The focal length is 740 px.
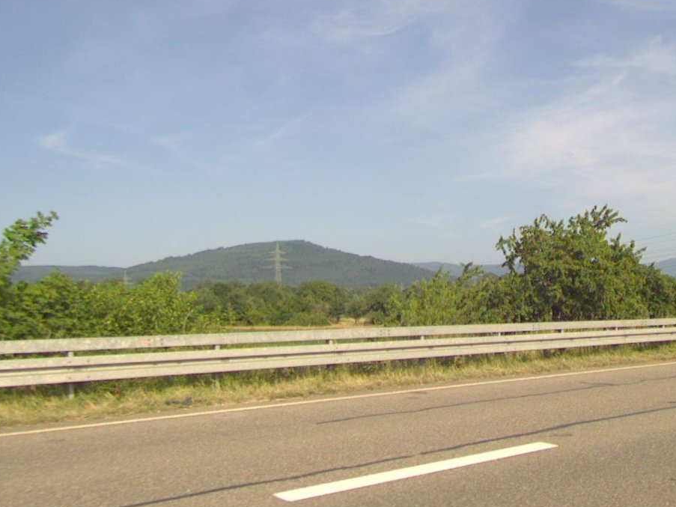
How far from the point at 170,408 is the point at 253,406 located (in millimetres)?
1012

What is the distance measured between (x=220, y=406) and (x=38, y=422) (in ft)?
6.92

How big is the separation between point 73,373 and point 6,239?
434 cm

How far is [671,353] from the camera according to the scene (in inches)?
646

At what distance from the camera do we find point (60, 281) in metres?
14.8

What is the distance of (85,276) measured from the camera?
17.3 metres

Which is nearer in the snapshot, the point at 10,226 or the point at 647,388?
the point at 647,388

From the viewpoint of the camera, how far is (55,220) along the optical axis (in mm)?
13350

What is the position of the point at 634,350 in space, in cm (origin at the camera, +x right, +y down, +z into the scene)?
(678, 211, 1633)

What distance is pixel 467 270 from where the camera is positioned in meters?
39.2

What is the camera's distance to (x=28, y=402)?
9.42m

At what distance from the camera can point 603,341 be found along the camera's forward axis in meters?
16.4

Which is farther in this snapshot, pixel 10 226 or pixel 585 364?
pixel 585 364

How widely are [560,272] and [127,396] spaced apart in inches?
1071

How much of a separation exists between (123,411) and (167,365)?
1.06m

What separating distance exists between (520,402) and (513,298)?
26552 mm

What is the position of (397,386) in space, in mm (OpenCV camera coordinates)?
(947, 1974, 11420)

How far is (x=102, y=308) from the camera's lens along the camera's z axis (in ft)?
52.5

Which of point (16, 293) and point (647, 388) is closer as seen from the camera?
point (647, 388)

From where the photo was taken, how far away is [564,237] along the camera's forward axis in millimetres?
36291

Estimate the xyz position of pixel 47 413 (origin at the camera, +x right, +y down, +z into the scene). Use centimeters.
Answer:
(-335, 180, 896)

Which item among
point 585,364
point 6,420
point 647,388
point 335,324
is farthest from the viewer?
point 585,364

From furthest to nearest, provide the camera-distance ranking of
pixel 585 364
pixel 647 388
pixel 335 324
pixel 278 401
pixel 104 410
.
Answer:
1. pixel 585 364
2. pixel 335 324
3. pixel 647 388
4. pixel 278 401
5. pixel 104 410
